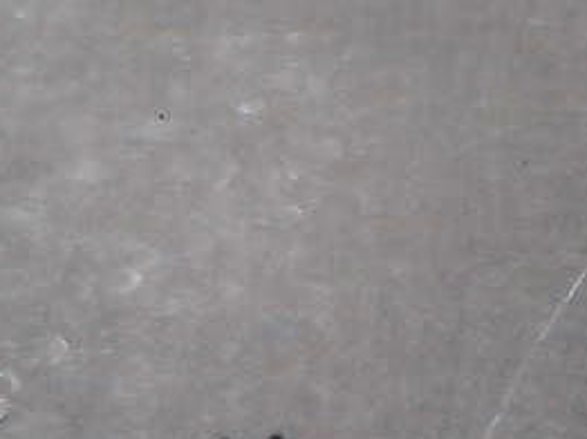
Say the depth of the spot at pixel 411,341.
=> Around 32.1 cm.
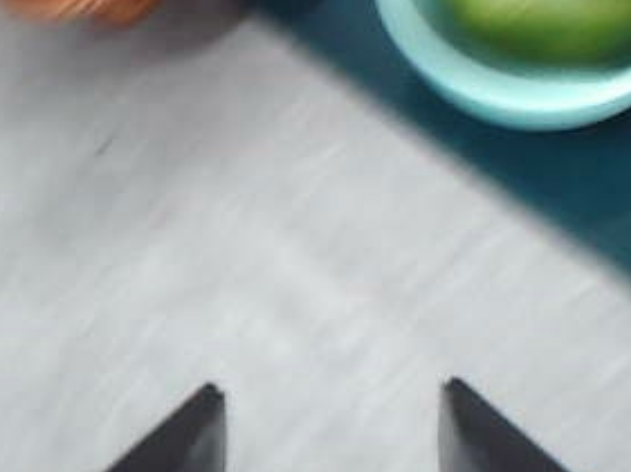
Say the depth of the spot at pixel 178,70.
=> Around 42.5 cm.
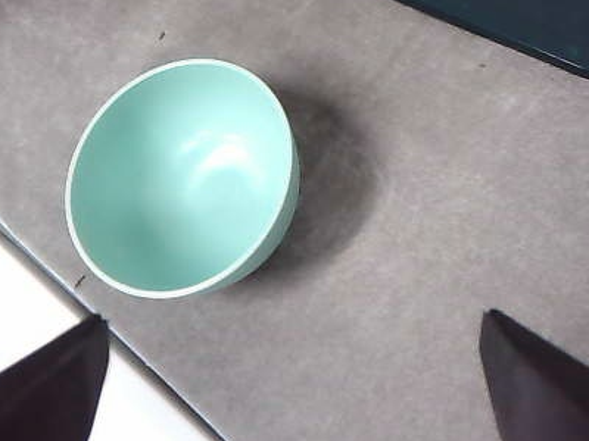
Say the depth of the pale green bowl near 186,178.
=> Around 37.0 cm.
